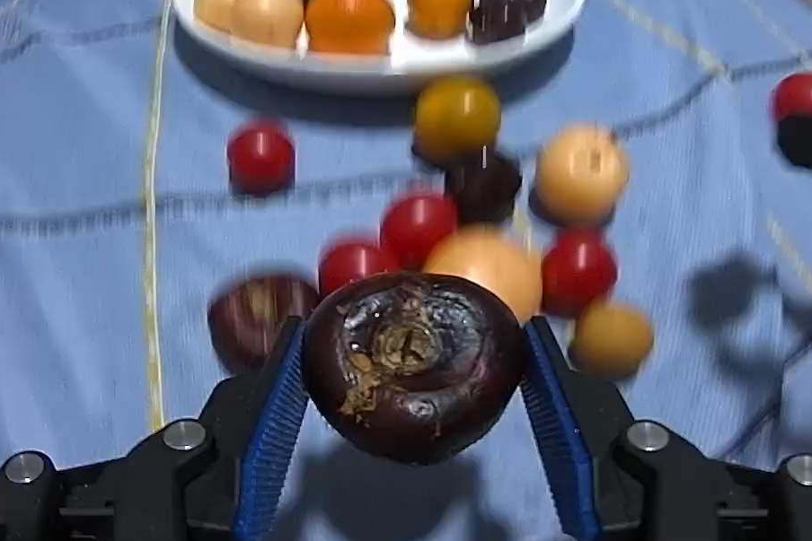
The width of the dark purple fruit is 4 cm.
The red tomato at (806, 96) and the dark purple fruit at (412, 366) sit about 14 cm from each other.
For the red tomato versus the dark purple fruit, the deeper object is the red tomato.
